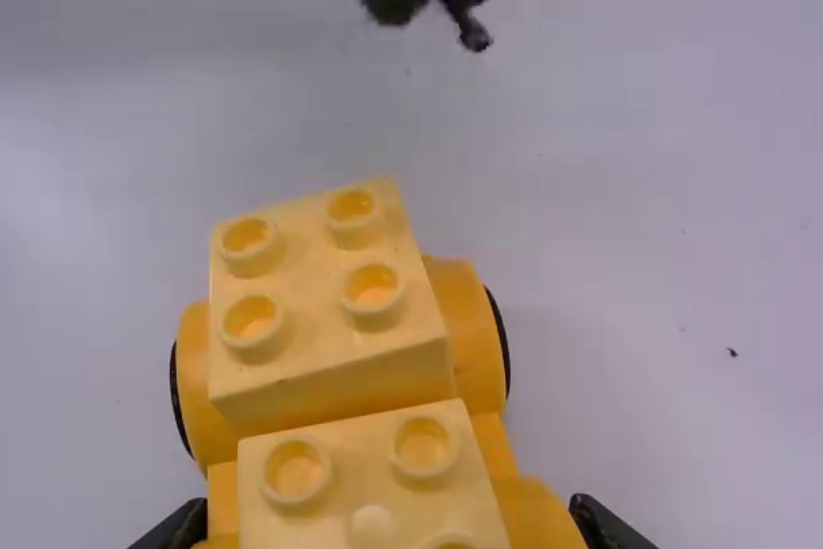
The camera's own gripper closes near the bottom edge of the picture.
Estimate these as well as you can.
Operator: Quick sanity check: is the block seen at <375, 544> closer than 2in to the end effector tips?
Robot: yes
